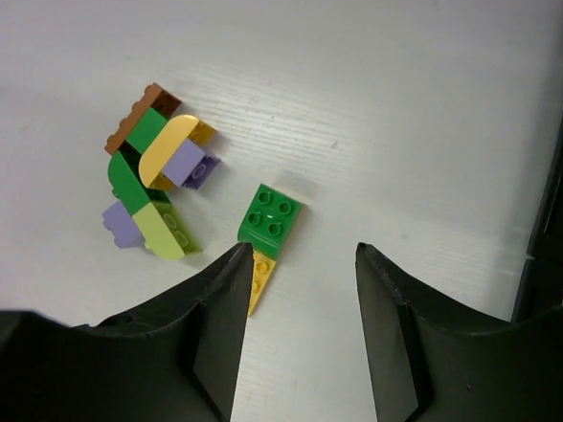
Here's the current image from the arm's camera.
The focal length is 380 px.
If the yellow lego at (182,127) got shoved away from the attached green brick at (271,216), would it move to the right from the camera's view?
no
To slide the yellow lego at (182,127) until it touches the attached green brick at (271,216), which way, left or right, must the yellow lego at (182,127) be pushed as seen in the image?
right
